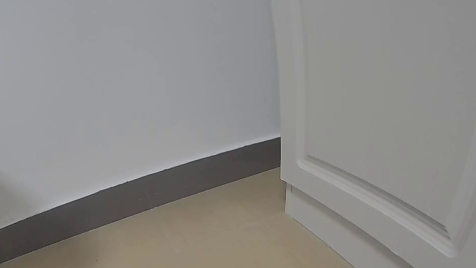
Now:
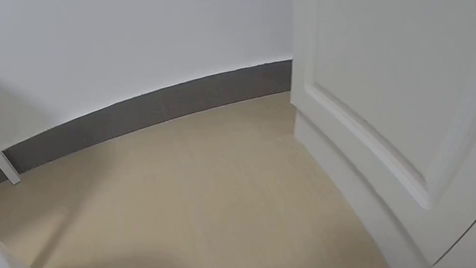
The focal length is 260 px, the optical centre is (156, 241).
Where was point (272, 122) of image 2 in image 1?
[262, 202]
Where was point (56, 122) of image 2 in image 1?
[35, 210]
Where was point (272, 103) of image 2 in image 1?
[260, 183]
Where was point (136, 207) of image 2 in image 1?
out of view
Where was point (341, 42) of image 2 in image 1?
[337, 111]
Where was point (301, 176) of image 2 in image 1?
[304, 251]
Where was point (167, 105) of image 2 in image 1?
[153, 192]
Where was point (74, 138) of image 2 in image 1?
[55, 228]
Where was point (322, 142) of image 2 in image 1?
[320, 214]
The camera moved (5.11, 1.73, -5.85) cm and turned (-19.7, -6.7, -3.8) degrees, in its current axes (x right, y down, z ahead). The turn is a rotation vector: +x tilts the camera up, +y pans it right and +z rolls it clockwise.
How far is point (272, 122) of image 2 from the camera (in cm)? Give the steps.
In image 1: (262, 202)
Lens distortion: too large to triangulate
Depth by eye ≈ 56.9 cm
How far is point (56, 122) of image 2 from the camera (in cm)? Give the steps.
In image 1: (35, 210)
Lens distortion: too large to triangulate
Depth by eye ≈ 63.0 cm
